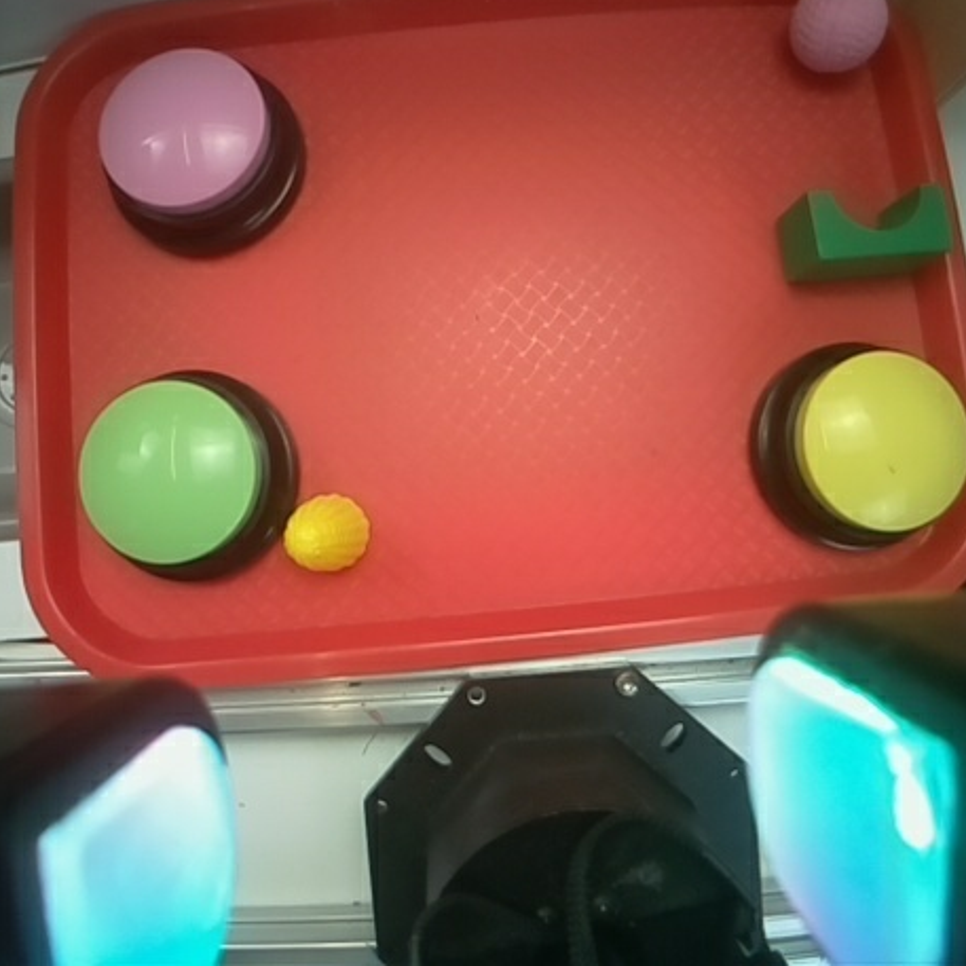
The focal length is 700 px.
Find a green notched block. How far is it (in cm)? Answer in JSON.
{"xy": [861, 235], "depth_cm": 28.5}
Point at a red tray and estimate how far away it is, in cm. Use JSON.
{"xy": [489, 375], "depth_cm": 30.6}
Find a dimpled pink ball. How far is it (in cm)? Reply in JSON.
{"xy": [838, 22], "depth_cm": 28.7}
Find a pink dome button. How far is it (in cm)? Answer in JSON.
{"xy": [184, 132], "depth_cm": 28.5}
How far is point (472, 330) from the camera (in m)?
0.31
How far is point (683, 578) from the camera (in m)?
0.30
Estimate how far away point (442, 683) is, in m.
0.30
